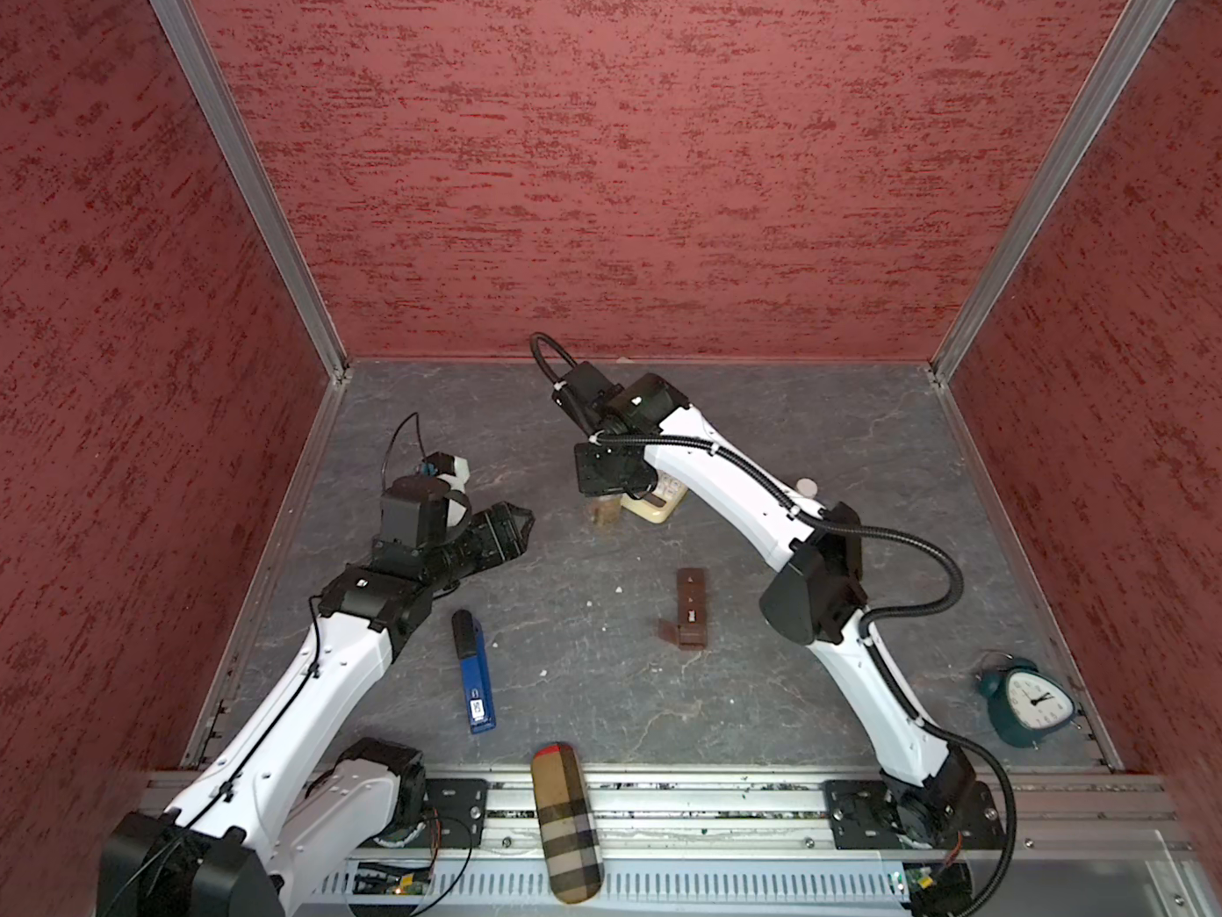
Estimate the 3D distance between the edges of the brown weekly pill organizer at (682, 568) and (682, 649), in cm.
11.4
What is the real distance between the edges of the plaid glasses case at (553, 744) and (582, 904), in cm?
16.2
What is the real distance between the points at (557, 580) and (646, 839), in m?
0.350
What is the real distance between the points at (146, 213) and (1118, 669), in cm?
137.3
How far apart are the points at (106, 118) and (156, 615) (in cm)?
58.4
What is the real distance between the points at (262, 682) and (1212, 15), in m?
1.417
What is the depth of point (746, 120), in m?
0.895
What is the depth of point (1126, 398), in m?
0.832
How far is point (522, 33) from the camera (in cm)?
81.0
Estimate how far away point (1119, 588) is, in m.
0.845
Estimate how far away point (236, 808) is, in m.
0.418
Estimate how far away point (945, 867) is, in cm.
73.0
